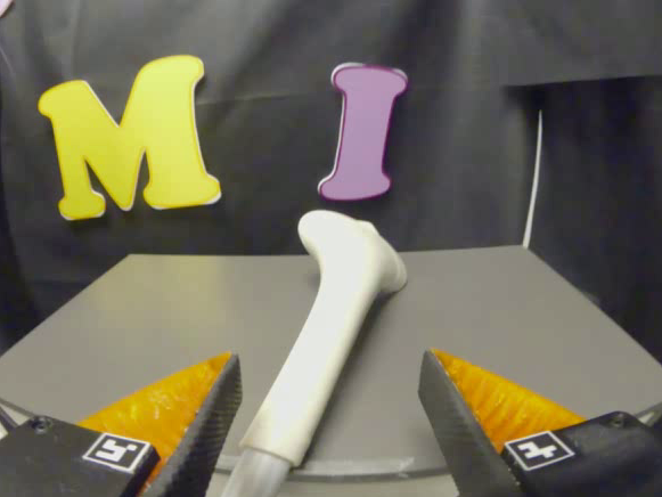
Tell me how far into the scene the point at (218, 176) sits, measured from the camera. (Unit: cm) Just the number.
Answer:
63.4
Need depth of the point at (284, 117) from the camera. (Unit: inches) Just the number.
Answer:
24.0
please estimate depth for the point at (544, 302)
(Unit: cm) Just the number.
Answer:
28.0
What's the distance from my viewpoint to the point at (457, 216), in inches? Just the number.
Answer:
26.9
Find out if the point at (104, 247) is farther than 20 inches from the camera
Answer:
Yes
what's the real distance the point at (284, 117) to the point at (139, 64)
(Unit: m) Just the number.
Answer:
0.306
